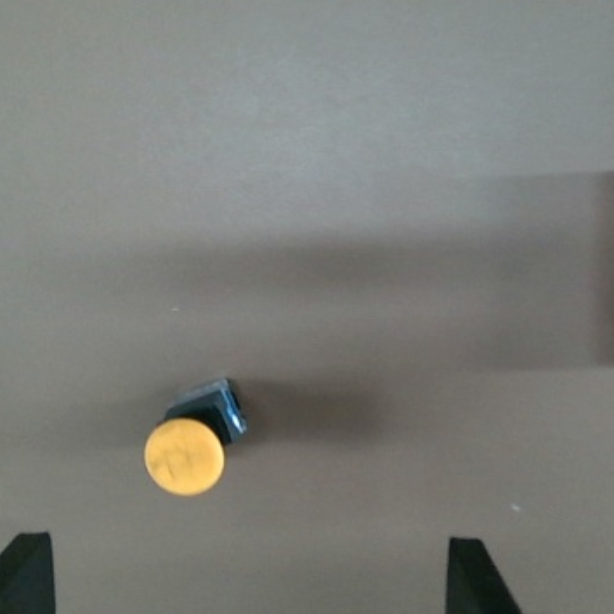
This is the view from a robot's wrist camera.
Question: I'm about to grab the yellow cap. How wide is it?
Answer: 3.8cm

Question: Find the distance between the yellow cap and the camera.
Answer: 32.5cm

